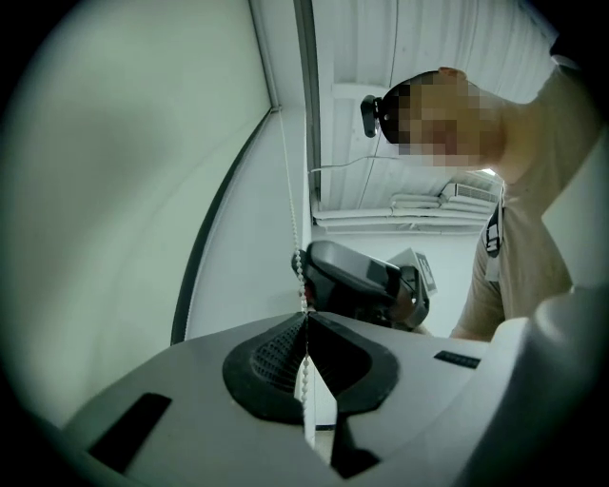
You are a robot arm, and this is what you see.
Determine the additional camera distance of the spot at [409, 183] over the spot at [280, 167].
[a] 563.6 cm
[b] 120.6 cm
[c] 260.7 cm
Answer:
b
I'd like to know which is nearer the camera: the spot at [316, 321] or the spot at [173, 242].
[a] the spot at [173, 242]
[b] the spot at [316, 321]
Answer:
b
How far off is the spot at [217, 265] from the spot at [280, 167]?
[a] 71.5 cm
[b] 34.3 cm
[c] 149.0 cm
Answer:
b
Compute the depth of the spot at [217, 265] in camera coordinates.
[a] 78.8 cm
[b] 129.1 cm
[c] 29.4 cm
[d] 48.1 cm
Answer:
c
From the viewpoint of this shot, is the spot at [263, 260] under 40 cm away?
[a] Yes
[b] No
Answer:
a
Depth to the spot at [221, 120], please.
[a] 52.9 cm
[b] 30.6 cm
[c] 17.7 cm
Answer:
b
